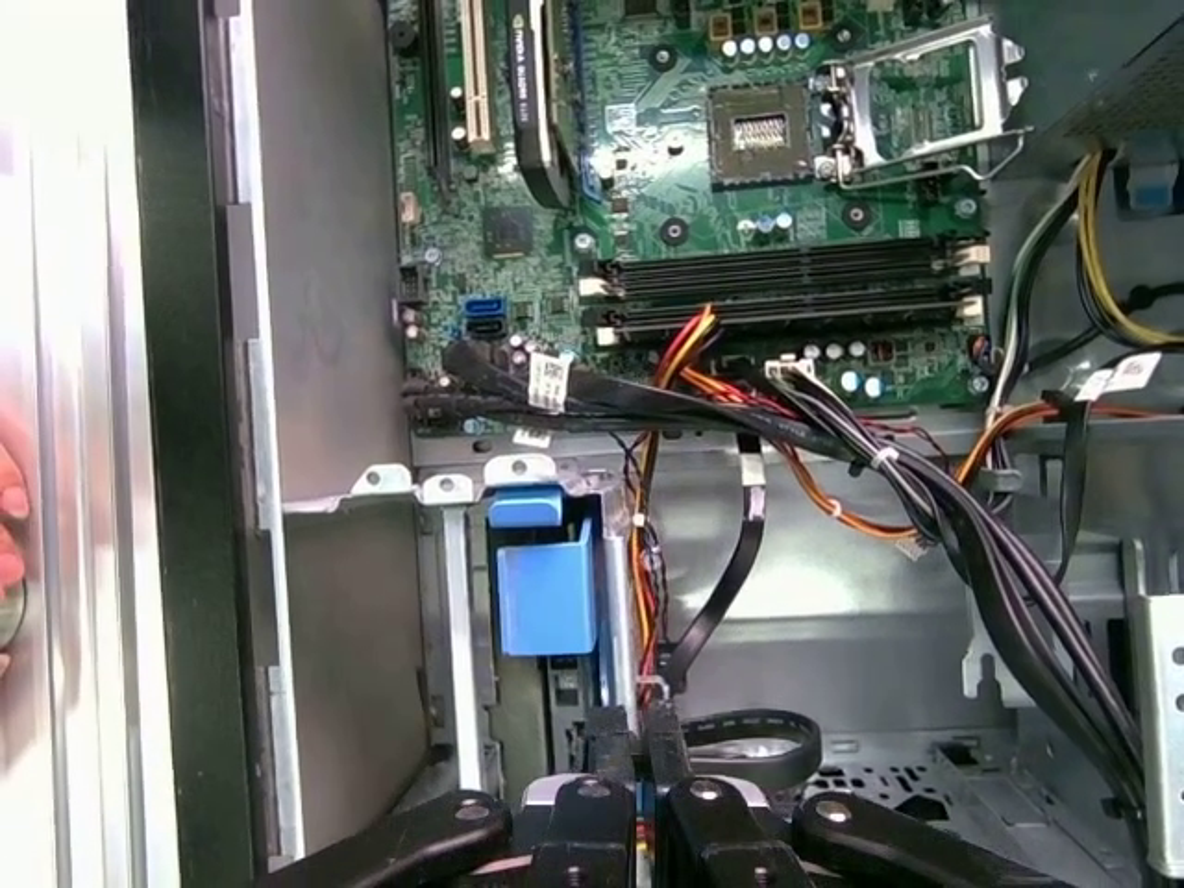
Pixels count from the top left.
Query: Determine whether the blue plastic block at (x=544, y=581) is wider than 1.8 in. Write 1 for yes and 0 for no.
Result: 0
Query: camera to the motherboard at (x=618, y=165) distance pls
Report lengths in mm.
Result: about 308 mm
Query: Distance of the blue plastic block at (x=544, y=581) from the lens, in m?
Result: about 0.174 m
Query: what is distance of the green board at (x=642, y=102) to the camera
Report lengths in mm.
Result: about 309 mm
